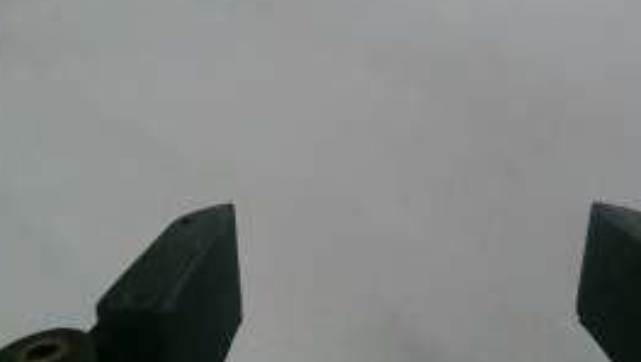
> Which is closer to the camera if you compare the spot at (469, 200) and the spot at (122, 15)? Format: JSON
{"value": "spot at (469, 200)"}
> Depth order question: does the spot at (511, 105) come after the spot at (134, 27) going away from the camera? Format: JSON
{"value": false}
> Tell me the distance from the viewpoint to the spot at (586, 215). Answer in inches. A rough figure will do. Format: JSON
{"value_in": 7}
> I'd like the distance from the camera to the spot at (418, 273). Answer in inches. A rough figure will do. Format: JSON
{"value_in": 7}
> How far away from the viewer does the spot at (520, 139) sit? Answer in inches. A rough figure will do. Format: JSON
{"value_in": 8}
